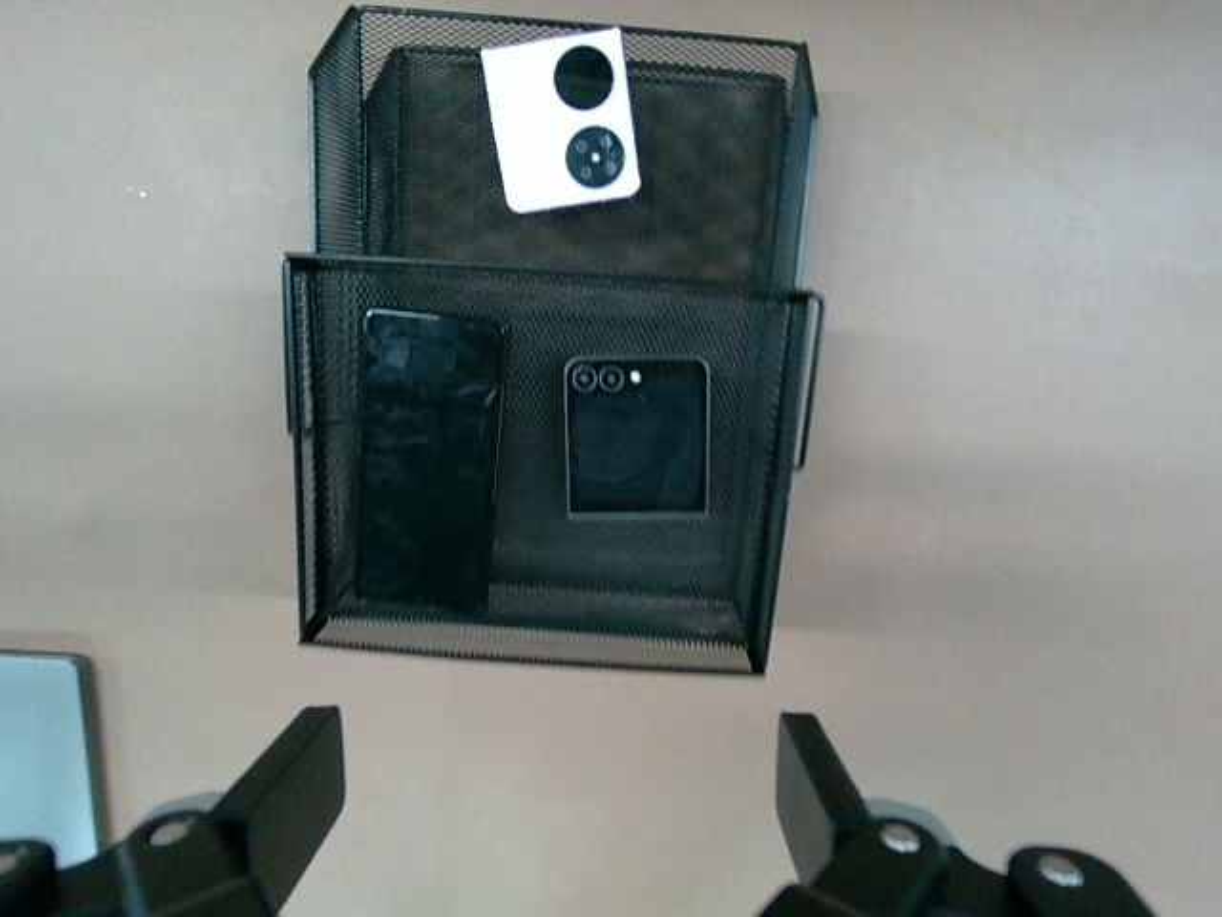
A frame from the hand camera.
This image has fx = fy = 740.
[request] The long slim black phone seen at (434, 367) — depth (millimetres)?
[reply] 366 mm
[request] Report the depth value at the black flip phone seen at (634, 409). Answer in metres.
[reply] 0.367 m
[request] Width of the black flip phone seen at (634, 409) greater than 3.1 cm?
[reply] Yes
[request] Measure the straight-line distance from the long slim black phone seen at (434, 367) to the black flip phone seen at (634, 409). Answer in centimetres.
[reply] 10.1 cm
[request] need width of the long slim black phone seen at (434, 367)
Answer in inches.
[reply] 2.7 in
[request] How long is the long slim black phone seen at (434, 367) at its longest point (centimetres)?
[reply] 15.3 cm
